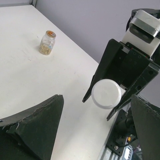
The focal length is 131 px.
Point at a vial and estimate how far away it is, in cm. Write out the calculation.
Location: (48, 41)
Opposite edges: (43, 54), (51, 31)
Size in the image = sqrt((51 - 43)^2 + (54 - 31)^2) = 24 px
True size ≈ 10.1 cm
Depth = focal length * true size / size in the image = 131 * 10.1 / 24 = 55.1 cm
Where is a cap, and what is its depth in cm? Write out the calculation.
Location: (106, 94)
Opposite edges: (99, 107), (113, 80)
Size in the image = sqrt((113 - 99)^2 + (107 - 80)^2) = 30 px
True size ≈ 4.4 cm
Depth = focal length * true size / size in the image = 131 * 4.4 / 30 = 19.2 cm
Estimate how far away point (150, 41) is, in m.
0.20
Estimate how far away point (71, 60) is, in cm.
62.2
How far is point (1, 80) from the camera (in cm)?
40.2
